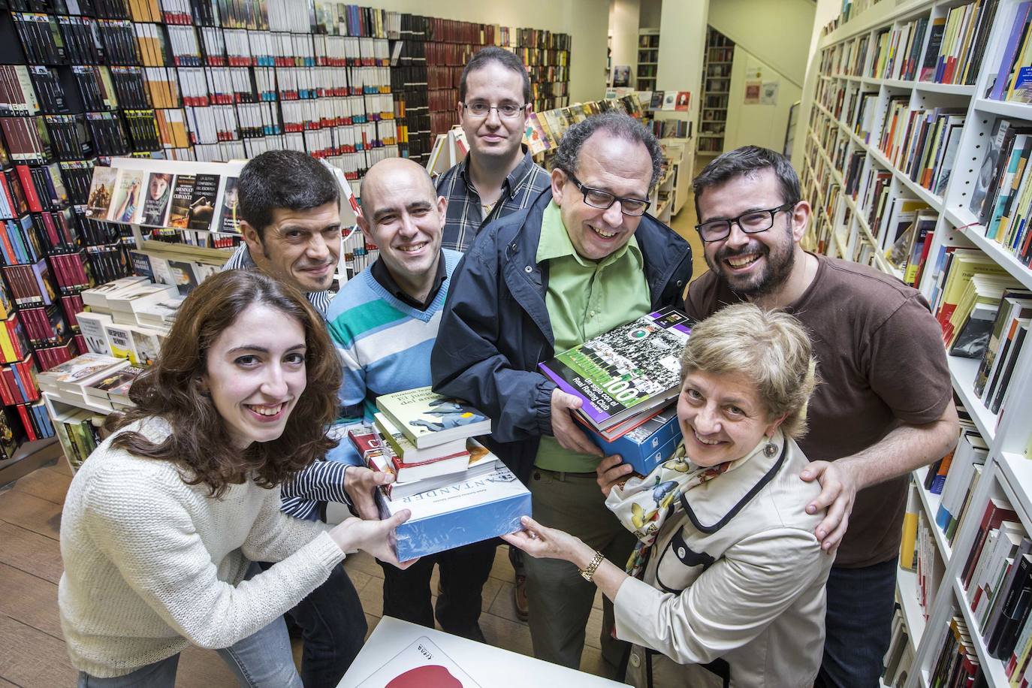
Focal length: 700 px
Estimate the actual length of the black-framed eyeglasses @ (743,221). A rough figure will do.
147 millimetres.

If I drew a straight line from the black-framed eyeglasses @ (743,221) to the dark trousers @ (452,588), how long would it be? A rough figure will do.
918 millimetres.

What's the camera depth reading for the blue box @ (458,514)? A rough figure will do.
942 millimetres.

